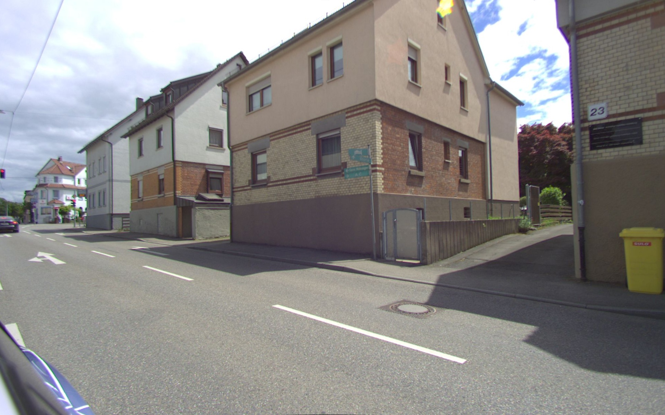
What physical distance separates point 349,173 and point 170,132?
1543 cm

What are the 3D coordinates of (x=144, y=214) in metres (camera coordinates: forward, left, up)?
(24.44, 12.95, -0.57)

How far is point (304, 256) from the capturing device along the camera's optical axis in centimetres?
1053

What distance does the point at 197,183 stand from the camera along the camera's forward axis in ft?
71.8

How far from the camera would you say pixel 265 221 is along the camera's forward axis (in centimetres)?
1430

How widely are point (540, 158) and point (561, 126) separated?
5.01 metres

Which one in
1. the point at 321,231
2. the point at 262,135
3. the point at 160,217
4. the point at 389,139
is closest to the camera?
the point at 389,139

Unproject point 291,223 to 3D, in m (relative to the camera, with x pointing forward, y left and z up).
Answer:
(13.15, 1.38, -0.65)

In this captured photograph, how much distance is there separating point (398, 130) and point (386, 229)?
11.2 ft

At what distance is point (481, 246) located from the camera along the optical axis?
441 inches

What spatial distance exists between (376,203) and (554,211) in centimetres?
1471

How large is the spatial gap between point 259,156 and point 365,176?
252 inches

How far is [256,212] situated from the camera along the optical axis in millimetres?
14771

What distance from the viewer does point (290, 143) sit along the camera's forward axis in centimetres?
1329

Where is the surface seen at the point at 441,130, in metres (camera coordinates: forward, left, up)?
(13.71, -4.53, 2.92)

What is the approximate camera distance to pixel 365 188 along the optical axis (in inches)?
423

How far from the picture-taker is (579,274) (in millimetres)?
7212

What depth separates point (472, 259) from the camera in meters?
9.68

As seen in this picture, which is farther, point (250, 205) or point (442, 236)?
point (250, 205)

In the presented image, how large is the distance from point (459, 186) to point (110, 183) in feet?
98.0

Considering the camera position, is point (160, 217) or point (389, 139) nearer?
point (389, 139)

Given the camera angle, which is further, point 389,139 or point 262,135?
point 262,135

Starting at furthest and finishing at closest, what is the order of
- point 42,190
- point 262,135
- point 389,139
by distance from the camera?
1. point 42,190
2. point 262,135
3. point 389,139
